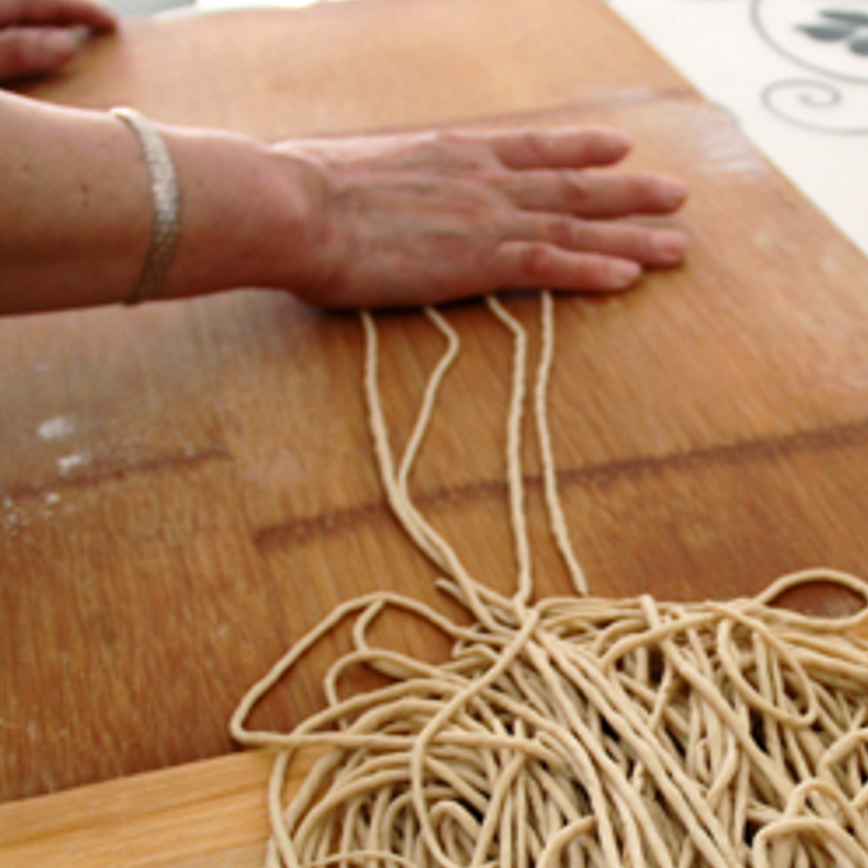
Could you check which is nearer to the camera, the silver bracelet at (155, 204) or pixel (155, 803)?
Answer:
Pixel (155, 803) is closer to the camera.
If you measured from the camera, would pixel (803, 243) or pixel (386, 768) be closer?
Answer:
Closer: pixel (386, 768)
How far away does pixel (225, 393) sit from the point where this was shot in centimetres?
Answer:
The camera is 60.1 centimetres from pixel (225, 393).
